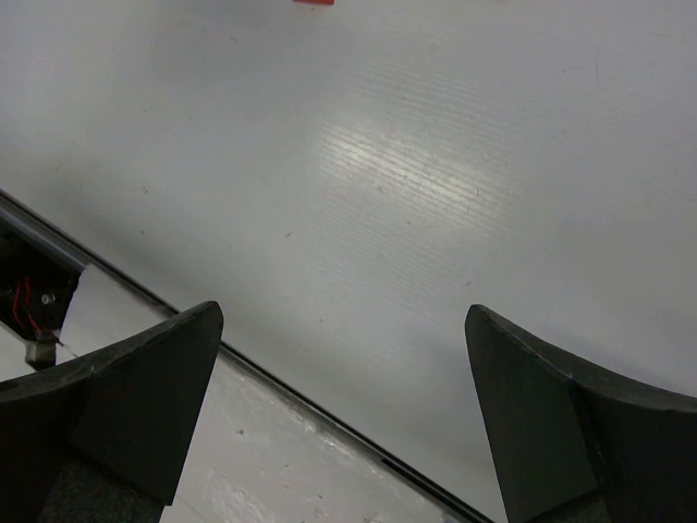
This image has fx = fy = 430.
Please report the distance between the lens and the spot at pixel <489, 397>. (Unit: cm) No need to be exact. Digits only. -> 12
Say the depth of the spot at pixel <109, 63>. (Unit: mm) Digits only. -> 422
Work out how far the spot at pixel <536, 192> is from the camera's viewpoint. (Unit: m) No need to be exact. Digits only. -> 0.27
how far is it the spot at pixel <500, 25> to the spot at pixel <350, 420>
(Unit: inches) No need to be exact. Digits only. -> 12
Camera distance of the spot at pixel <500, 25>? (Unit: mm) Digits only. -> 280
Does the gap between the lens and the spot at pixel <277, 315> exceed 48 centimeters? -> no
